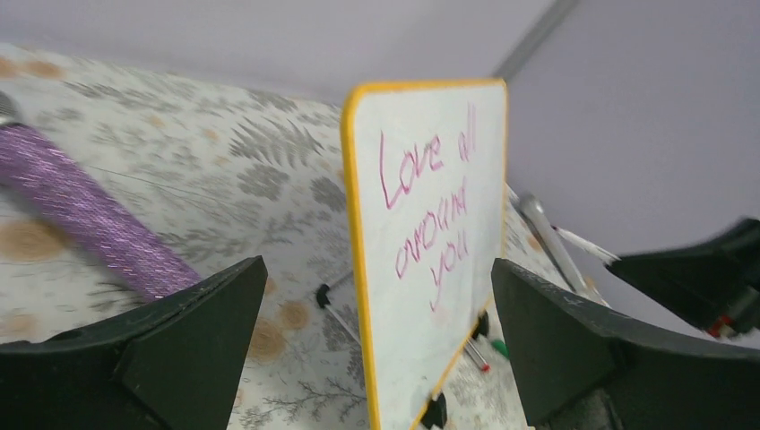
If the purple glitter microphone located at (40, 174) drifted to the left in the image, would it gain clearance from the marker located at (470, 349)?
Yes.
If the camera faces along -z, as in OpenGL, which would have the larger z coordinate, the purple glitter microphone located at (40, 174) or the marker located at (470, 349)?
The purple glitter microphone.
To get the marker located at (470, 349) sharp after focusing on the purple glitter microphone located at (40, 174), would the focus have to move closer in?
No.
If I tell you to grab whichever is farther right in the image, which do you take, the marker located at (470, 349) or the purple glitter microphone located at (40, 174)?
The marker.
